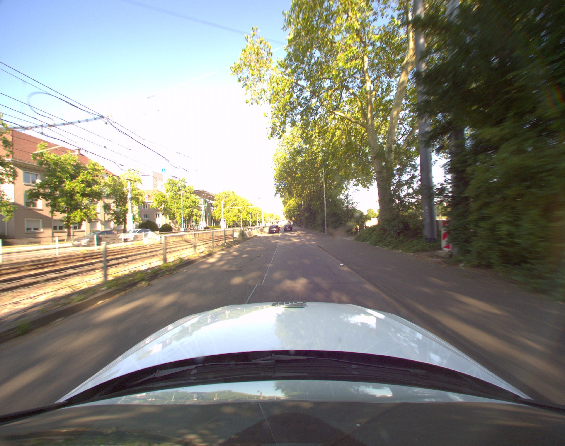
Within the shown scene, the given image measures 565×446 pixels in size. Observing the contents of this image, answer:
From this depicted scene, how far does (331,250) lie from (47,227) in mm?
47212

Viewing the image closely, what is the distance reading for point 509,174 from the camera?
14.0 ft

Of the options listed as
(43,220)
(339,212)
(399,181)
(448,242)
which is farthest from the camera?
(43,220)

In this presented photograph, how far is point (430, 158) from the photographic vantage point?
753cm

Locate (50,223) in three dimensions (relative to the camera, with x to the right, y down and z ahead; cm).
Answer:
(-3881, 34, 3478)

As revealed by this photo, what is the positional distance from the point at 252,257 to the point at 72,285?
19.1 ft

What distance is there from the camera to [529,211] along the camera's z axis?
358 cm

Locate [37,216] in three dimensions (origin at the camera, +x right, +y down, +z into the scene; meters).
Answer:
(-38.92, -0.78, 33.05)

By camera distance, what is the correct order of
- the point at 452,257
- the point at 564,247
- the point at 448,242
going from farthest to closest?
the point at 448,242, the point at 452,257, the point at 564,247

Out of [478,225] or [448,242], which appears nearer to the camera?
[478,225]

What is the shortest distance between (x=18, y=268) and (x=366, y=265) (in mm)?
14839

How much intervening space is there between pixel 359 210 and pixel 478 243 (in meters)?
15.8

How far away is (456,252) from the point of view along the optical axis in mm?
6276

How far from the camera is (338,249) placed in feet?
37.8

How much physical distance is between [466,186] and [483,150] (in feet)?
2.91

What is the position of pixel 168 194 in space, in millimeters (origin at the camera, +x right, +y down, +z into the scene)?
(-35252, -7956, 63311)

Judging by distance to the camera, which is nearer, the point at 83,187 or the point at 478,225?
the point at 478,225

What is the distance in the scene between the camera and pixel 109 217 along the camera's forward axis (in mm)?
46323

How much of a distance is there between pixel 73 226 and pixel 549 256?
55710mm

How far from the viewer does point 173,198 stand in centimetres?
6087

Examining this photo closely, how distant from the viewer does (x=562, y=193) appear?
121 inches

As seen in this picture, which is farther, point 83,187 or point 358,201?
point 83,187

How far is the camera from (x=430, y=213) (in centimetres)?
892
